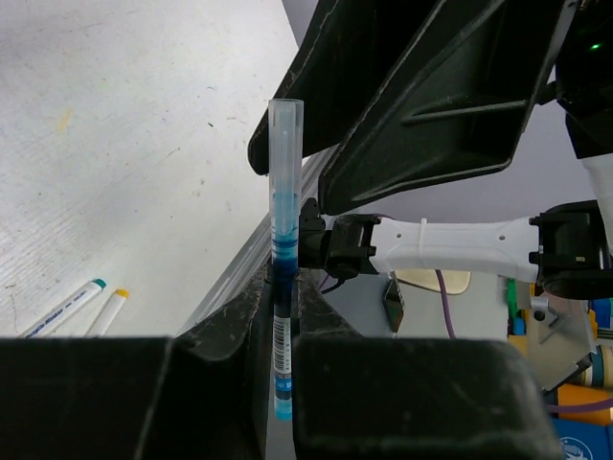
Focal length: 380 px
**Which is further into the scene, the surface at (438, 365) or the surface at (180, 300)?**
the surface at (180, 300)

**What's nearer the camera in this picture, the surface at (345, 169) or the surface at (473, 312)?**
the surface at (345, 169)

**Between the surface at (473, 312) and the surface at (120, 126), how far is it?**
263.3 centimetres

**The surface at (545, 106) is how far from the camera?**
56.6 centimetres

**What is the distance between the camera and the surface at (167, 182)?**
40.4 centimetres

